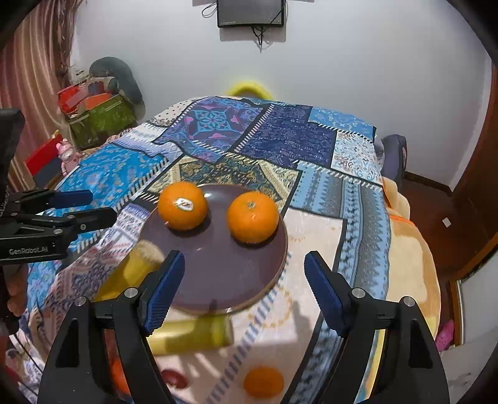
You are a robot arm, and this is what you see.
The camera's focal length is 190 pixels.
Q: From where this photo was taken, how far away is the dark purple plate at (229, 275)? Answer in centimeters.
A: 21.2 centimeters
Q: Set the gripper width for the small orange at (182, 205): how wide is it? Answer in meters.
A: 0.062 meters
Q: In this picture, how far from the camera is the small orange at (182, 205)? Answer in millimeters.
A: 222 millimeters
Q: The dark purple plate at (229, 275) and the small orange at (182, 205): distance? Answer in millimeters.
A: 99 millimeters
